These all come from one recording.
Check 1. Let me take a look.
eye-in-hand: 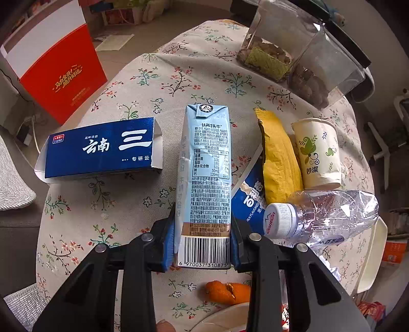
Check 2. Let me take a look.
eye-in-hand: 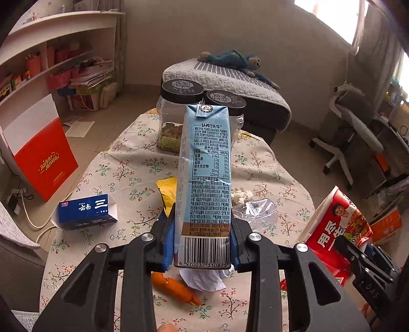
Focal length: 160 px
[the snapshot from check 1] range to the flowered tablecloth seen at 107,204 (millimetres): 138
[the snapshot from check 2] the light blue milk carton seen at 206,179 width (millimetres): 33
